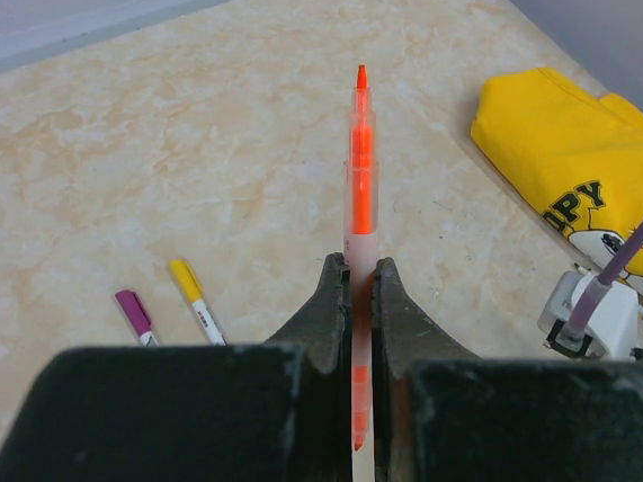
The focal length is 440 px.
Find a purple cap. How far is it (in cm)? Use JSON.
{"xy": [128, 301], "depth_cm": 35.8}
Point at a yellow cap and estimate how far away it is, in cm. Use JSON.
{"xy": [181, 270], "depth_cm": 37.9}
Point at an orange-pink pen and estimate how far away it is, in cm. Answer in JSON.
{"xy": [362, 166], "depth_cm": 11.5}
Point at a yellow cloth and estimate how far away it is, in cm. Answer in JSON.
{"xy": [589, 160], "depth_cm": 49.5}
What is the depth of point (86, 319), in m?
0.352
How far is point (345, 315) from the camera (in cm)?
9.5
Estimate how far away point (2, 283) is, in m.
0.349
